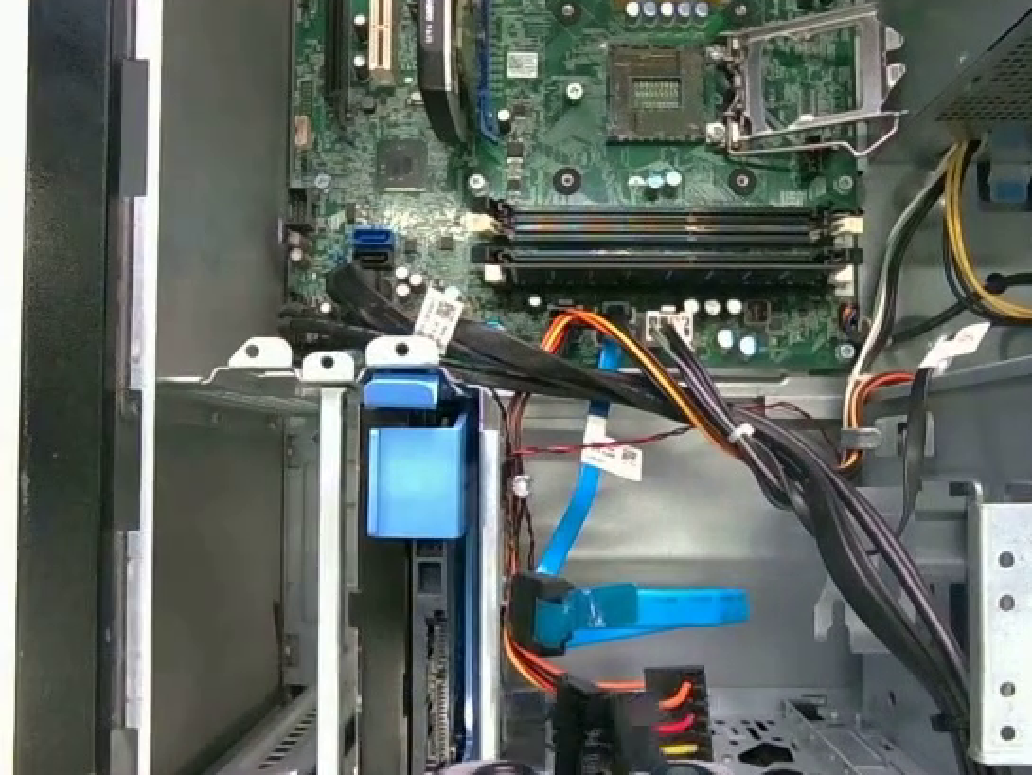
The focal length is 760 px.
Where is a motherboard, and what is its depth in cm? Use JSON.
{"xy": [652, 110], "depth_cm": 32.1}
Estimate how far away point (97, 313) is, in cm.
16.4
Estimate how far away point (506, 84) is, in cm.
32.5
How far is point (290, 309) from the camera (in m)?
0.30
